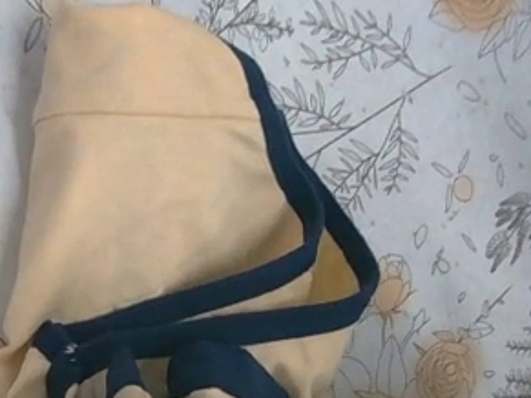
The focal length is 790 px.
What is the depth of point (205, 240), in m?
0.205
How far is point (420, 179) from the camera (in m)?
0.259
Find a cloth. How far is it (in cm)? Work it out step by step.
Location: (197, 265)
Edge pixels: (19, 255), (351, 324)
Size in pixels = √((351 - 19)² + (324 - 255)²) = 339 px
Actual size ≈ 8.8 cm
Distance = focal length × actual size / size in pixels = 790 × 8.8 / 339 = 20.5 cm
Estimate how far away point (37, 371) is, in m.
0.185
